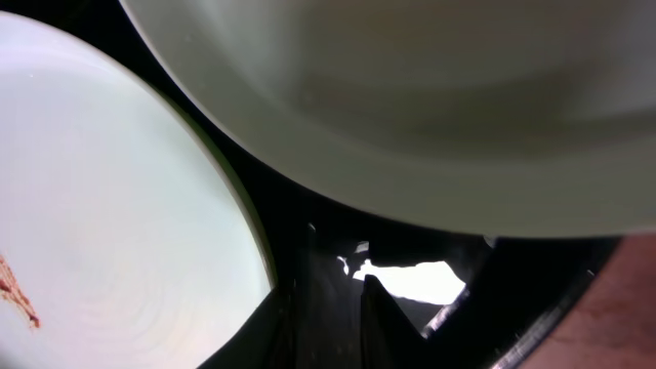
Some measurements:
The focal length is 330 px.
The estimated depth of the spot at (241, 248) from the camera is 12.4 cm.
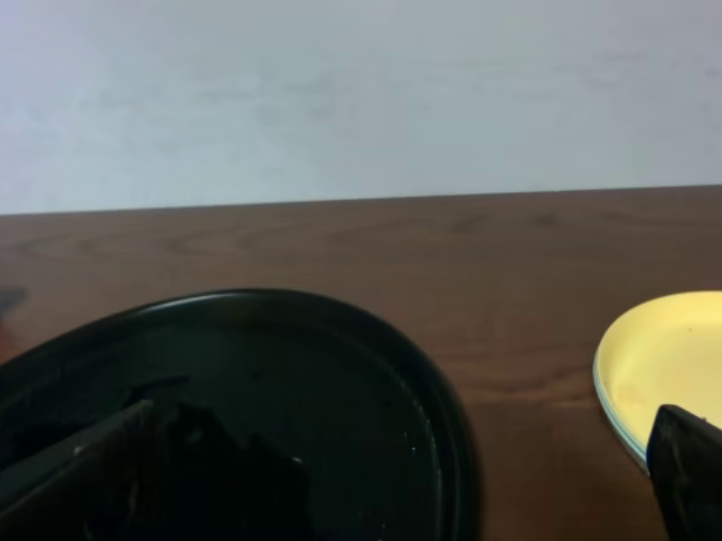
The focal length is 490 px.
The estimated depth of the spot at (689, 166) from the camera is 55.9 cm.
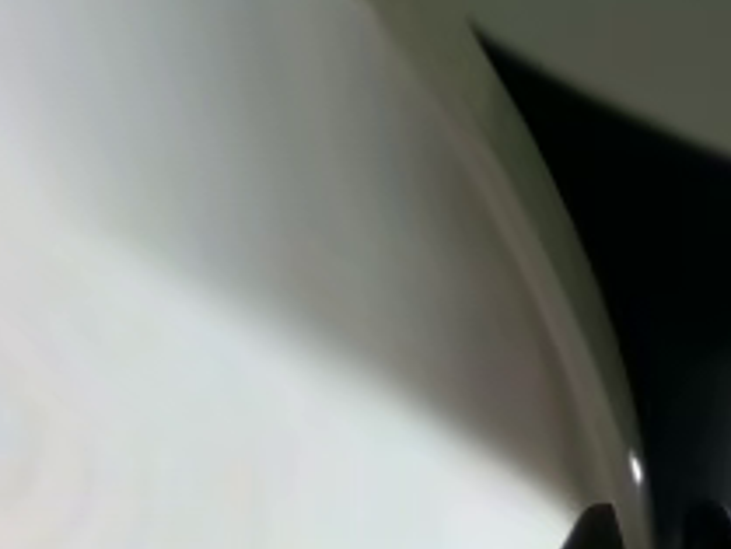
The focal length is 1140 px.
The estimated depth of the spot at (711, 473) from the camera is 11.6 cm.
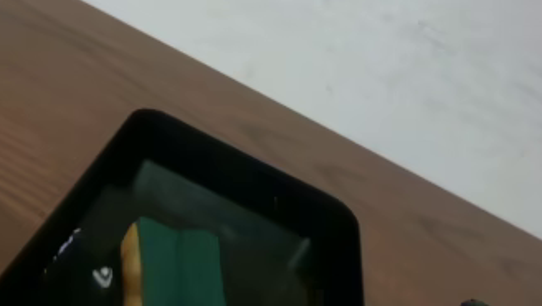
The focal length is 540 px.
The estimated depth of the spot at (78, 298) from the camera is 28.6 cm.
